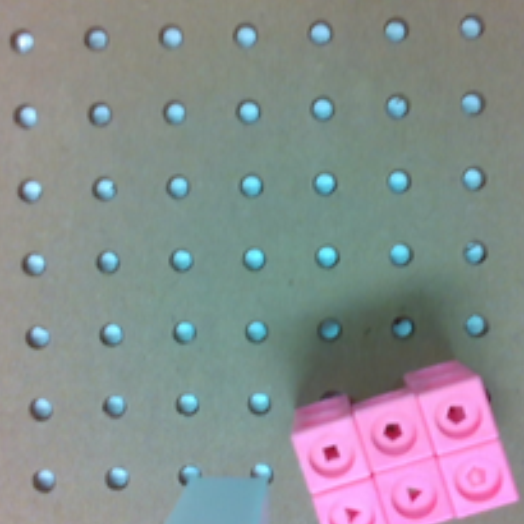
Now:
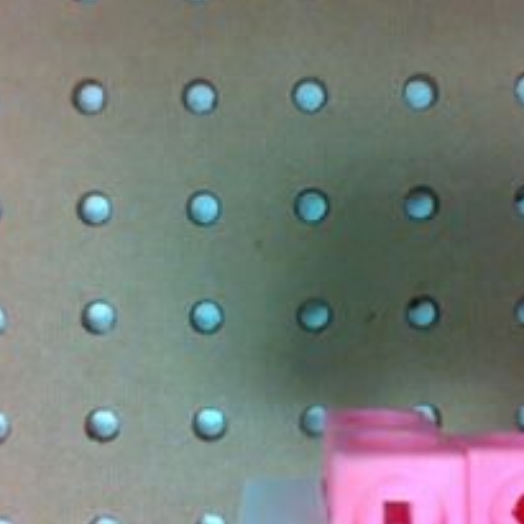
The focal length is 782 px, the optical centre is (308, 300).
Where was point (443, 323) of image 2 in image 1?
[417, 334]
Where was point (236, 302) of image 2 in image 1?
[276, 322]
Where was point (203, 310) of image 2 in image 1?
[254, 327]
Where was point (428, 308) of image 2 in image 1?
[406, 324]
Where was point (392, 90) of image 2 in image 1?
[380, 179]
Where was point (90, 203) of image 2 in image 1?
[178, 256]
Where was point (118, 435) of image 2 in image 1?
[198, 411]
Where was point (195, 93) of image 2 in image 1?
[248, 182]
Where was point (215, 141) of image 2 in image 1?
[262, 215]
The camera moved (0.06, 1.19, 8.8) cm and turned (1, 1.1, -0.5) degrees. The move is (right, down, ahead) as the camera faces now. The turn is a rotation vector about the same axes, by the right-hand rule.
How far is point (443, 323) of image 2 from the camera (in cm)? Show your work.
In image 1: (417, 334)
Lens distortion: small
Corrected for the turn = (417, 334) rotated by (-1, -1.1, 0.5) degrees = (401, 348)
Disparity in x = 401 - 443 = -42 px
Pixels from centre = 401 - 308 = 93 px
Depth = (focal length * move right - pixels from centre * move ahead) / disparity = (782 * 0.06 - 93 * 8.8) / (-42) = (46.92 - 818.4) / (-42) = -771.48 / (-42) = 18.4 cm
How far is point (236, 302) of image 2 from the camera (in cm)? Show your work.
In image 1: (276, 322)
Lens distortion: small
Corrected for the turn = (276, 322) rotated by (-1, -1.1, 0.5) degrees = (261, 335)
Disparity in y = 335 - 302 = 33 px
Pixels from centre = 335 - 300 = 35 px
Depth = (focal length * move down - pixels from centre * move ahead) / disparity = (782 * 1.19 - 35 * 8.8) / 33 = (930.58 - 308) / 33 = 622.58 / 33 = 18.9 cm
